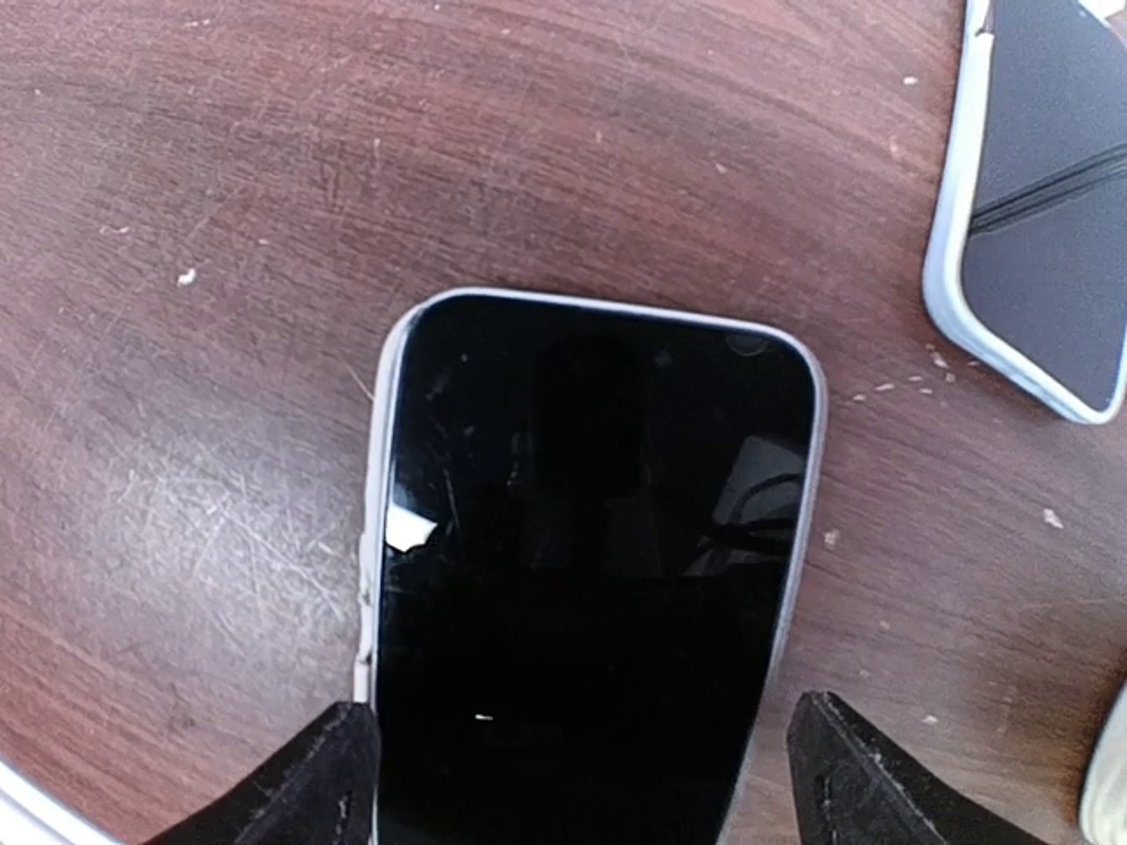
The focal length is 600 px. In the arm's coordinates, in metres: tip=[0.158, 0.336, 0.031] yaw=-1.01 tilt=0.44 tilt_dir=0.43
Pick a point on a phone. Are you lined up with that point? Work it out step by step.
Phone: pixel (592, 474)
Spot straight below the gripper: (579, 719)
Error right in the image ≈ 0.003 m
Error up in the image ≈ 0.046 m
Image right, in the arm's axes = (cos(yaw), sin(yaw)) = (cos(-1.01), sin(-1.01)) = (0.532, -0.847)
Image up, in the arm's axes = (-sin(yaw), cos(yaw)) = (0.847, 0.532)
Move = error right × image right + error up × image up = 0.003 × (0.532, -0.847) + 0.046 × (0.847, 0.532) = (0.041, 0.022) m
Goal = tip + move = (0.158, 0.336) + (0.041, 0.022) = (0.199, 0.358) m
Distance to move = √(0.041² + 0.022²) = 0.047 m
Lined up (within 0.02 m)? 0.047 ≥ 0.02, so no
